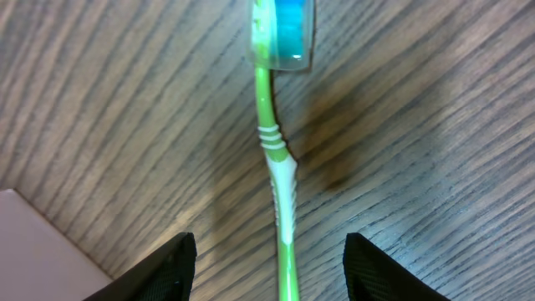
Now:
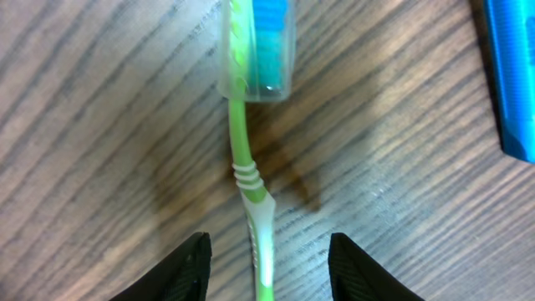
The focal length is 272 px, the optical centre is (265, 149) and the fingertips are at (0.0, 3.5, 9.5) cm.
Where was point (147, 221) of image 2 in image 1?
[211, 188]
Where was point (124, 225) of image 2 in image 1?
[193, 191]
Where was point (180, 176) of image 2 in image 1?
[239, 147]
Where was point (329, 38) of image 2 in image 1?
[373, 11]
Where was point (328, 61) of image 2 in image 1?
[373, 33]
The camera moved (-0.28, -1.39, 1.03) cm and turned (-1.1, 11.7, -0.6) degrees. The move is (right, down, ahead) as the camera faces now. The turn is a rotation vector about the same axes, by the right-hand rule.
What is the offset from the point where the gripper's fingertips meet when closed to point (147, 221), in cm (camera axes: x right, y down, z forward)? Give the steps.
Match in image 1: (211, 188)
Lens distortion: small
Without the rotation = (211, 188) rotated by (1.1, -11.7, 0.6) degrees = (150, 184)
Disparity in y = 184 - 221 = -37 px
Pixels from centre = 184 - 149 = 35 px
Depth = (focal length · move down - pixels from centre · move ahead) / disparity = (272 · (-1.39) - 35 · 1.03) / (-37) = (-378.08 - 36.05) / (-37) = -414.13 / (-37) = 11.2 cm
Right of the camera = (x - centre x) · depth / focal length = (147 - 265) · 11.2 / 272 = -4.9 cm
Down from the camera = (y - centre y) · depth / focal length = (221 - 149) · 11.2 / 272 = 3.0 cm
Offset = (right, down, depth) - fingertips = (-4.9, 3.0, 11.2) - (0.0, 3.5, 9.5) = (-4.9, -0.5, 1.7) cm
Between the fingers? no
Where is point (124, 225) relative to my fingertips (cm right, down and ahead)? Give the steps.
Match in image 1: (193, 191)
Lens distortion: small
Without the rotation = (193, 191) rotated by (1.1, -11.7, 0.6) degrees = (129, 188)
Disparity in y = 188 - 225 = -37 px
Pixels from centre = 188 - 149 = 39 px
Depth = (focal length · move down - pixels from centre · move ahead) / disparity = (272 · (-1.39) - 39 · 1.03) / (-37) = (-378.08 - 40.17) / (-37) = -418.25 / (-37) = 11.3 cm
Right of the camera = (x - centre x) · depth / focal length = (124 - 265) · 11.3 / 272 = -5.9 cm
Down from the camera = (y - centre y) · depth / focal length = (225 - 149) · 11.3 / 272 = 3.2 cm
Offset = (right, down, depth) - fingertips = (-5.9, 3.2, 11.3) - (0.0, 3.5, 9.5) = (-5.9, -0.3, 1.8) cm
Between the fingers? no
